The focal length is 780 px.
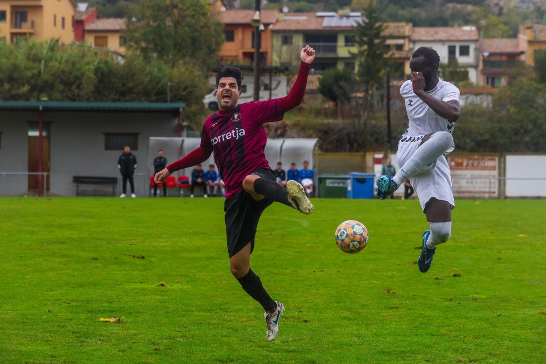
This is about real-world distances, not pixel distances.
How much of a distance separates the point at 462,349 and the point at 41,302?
505 cm

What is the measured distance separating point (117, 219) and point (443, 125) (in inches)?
540

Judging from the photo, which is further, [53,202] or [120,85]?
[120,85]

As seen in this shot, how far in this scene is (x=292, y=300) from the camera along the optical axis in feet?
33.2

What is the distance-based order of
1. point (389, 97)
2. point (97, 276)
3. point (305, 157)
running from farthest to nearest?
point (389, 97) > point (305, 157) > point (97, 276)

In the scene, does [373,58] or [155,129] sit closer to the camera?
[155,129]

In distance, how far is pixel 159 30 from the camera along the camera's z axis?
76.4 meters

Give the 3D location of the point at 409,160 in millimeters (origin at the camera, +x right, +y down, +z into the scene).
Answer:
(1433, -232, 8194)

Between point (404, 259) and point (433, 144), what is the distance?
6128 mm

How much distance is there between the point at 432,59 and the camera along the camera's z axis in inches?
320

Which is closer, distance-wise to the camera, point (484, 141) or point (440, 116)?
point (440, 116)

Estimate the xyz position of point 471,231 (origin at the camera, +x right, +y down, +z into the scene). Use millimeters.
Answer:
(4882, 1211, 19164)

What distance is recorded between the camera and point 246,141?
749 centimetres

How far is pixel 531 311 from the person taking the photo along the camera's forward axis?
381 inches

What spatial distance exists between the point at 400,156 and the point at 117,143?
3064 cm

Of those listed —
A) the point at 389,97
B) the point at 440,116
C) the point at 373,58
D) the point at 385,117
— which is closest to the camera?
the point at 440,116

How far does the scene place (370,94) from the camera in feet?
214

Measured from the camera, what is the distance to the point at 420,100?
27.1 ft

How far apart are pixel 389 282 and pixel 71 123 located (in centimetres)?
2868

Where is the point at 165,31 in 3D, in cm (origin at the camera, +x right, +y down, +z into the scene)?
(-1055, -1474, 7606)

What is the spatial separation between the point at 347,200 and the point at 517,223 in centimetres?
1043

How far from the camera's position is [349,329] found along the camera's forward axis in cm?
858

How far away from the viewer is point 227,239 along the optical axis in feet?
24.8
